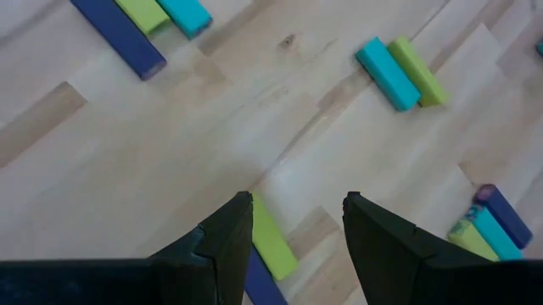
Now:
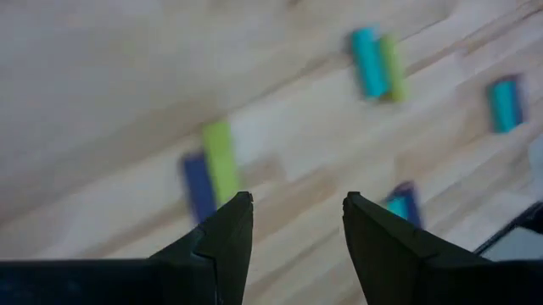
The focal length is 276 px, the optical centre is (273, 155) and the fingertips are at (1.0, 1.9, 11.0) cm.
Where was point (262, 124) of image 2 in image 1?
[298, 178]
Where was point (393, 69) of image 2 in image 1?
[417, 71]
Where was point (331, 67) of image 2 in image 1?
[350, 93]
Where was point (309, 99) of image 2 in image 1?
[339, 135]
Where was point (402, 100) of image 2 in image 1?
[441, 100]
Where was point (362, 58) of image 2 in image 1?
[379, 72]
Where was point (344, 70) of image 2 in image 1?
[366, 91]
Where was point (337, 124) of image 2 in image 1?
[379, 151]
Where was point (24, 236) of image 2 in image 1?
out of view
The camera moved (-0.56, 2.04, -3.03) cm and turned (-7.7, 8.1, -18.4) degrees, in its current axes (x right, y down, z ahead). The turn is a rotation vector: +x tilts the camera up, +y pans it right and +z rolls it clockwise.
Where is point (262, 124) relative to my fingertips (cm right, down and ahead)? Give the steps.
Match in image 1: (298, 178)
Lens distortion: small
Without the rotation = (298, 178) rotated by (7.7, -8.1, 18.4) degrees = (257, 142)
Shift in y = 142 - 124 = 18 px
Pixels from centre = 142 - 155 = -13 px
Depth = (focal length * move down - pixels from centre * move ahead) / shift = (276 * 2.04 - (-13) * (-3.03)) / 18 = (563.04 - 39.39) / 18 = 523.65 / 18 = 29.1 cm
Right of the camera = (x - centre x) * depth / focal length = (262 - 273) * 29.1 / 276 = -1.2 cm
Down from the camera = (y - centre y) * depth / focal length = (124 - 155) * 29.1 / 276 = -3.3 cm
Offset = (right, down, depth) - fingertips = (-1.2, -3.3, 29.1) - (1.0, 1.9, 11.0) = (-2.2, -5.2, 18.1) cm
Between the fingers? no
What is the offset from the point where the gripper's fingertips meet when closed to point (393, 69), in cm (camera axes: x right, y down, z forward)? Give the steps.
Match in image 1: (417, 71)
Lens distortion: small
Without the rotation = (417, 71) rotated by (7.7, -8.1, 18.4) degrees = (399, 80)
Shift in y = 80 - 69 = 11 px
Pixels from centre = 80 - 155 = -75 px
Depth = (focal length * move down - pixels from centre * move ahead) / shift = (276 * 2.04 - (-75) * (-3.03)) / 11 = (563.04 - 227.25) / 11 = 335.79 / 11 = 30.5 cm
Right of the camera = (x - centre x) * depth / focal length = (393 - 273) * 30.5 / 276 = 13.3 cm
Down from the camera = (y - centre y) * depth / focal length = (69 - 155) * 30.5 / 276 = -9.5 cm
Offset = (right, down, depth) - fingertips = (13.3, -9.5, 30.5) - (1.0, 1.9, 11.0) = (12.3, -11.4, 19.5) cm
Between the fingers? no
